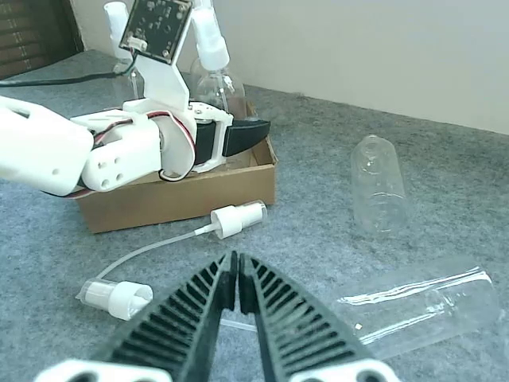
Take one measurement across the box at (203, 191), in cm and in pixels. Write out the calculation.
Real size: about 15.3 cm
Edges: (88, 228), (275, 169)
Size in the image = sqrt((275 - 88)^2 + (228 - 169)^2) = 196 px
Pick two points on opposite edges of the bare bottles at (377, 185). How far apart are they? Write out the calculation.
Real size: about 4.7 cm
Edges: (352, 187), (403, 184)
Size in the image = sqrt((403 - 352)^2 + (187 - 184)^2) = 51 px
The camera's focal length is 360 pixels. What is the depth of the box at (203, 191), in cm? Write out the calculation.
Depth = focal length * real size / size in the image = 360 * 15.3 / 196 = 28.1 cm
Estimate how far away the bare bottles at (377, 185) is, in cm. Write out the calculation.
Depth = focal length * real size / size in the image = 360 * 4.7 / 51 = 33.2 cm
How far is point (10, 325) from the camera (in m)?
0.224
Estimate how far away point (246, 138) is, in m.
0.288
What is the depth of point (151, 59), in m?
0.221
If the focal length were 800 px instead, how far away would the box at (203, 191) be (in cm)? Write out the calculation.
Depth = focal length * real size / size in the image = 800 * 15.3 / 196 = 62.4 cm
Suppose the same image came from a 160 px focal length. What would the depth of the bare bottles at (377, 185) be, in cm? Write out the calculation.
Depth = focal length * real size / size in the image = 160 * 4.7 / 51 = 14.7 cm
